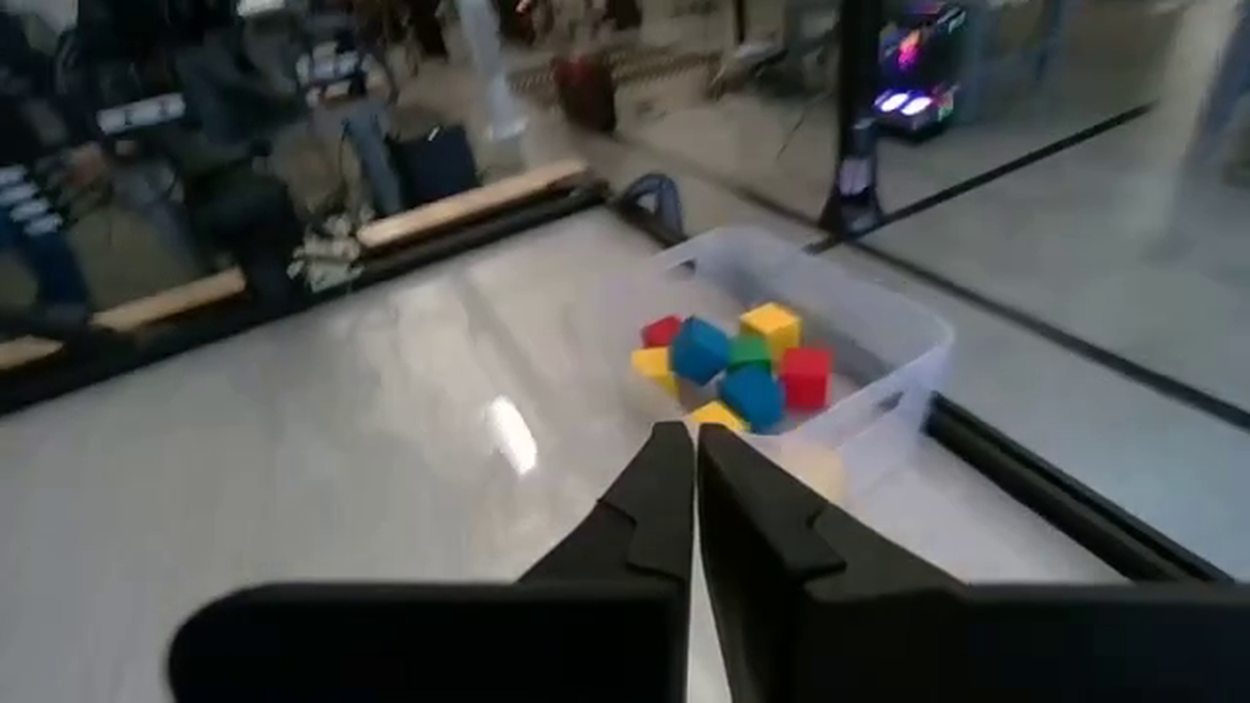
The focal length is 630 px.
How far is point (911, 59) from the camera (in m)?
2.784
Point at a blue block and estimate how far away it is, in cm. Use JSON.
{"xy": [700, 344], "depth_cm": 41.2}
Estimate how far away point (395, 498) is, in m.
0.419
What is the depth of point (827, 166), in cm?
274.5
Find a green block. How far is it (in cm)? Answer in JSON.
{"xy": [749, 352], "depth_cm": 41.8}
